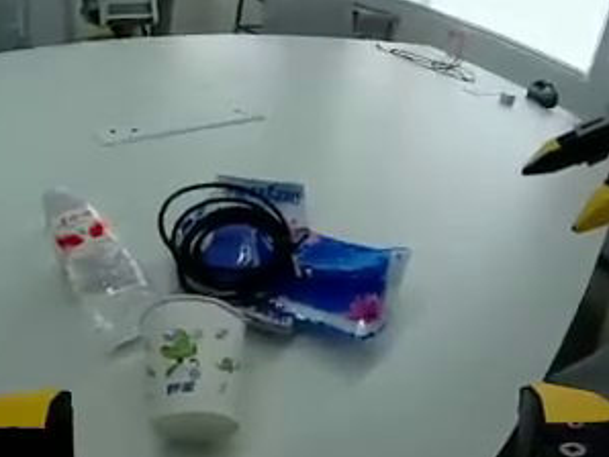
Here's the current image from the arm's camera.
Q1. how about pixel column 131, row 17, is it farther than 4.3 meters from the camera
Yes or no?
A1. No.

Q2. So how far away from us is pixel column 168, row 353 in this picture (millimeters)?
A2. 244 millimeters.

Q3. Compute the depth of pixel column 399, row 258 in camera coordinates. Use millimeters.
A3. 354 millimeters.

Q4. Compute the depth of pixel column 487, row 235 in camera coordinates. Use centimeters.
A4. 55.2 centimeters.

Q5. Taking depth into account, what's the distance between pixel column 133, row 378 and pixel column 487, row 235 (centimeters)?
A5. 47.1 centimeters.

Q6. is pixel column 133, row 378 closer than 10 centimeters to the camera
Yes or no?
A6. No.

